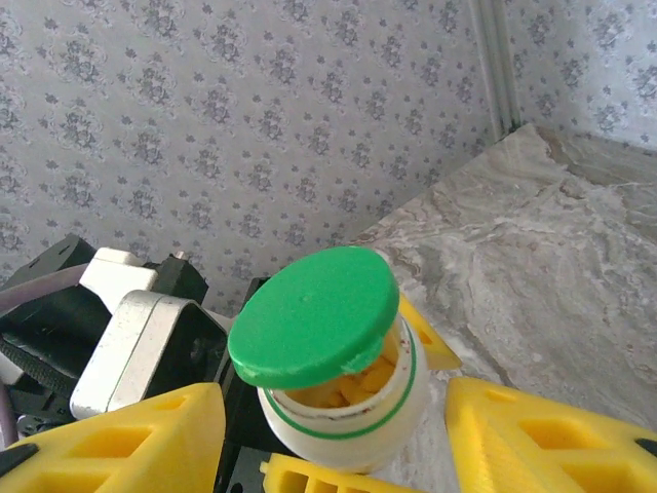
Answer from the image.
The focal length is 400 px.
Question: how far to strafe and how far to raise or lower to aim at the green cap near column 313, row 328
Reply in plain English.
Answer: In the wrist camera view, aligning the jaws with the green cap near column 313, row 328 takes a move of 0.004 meters left and 0.022 meters up.

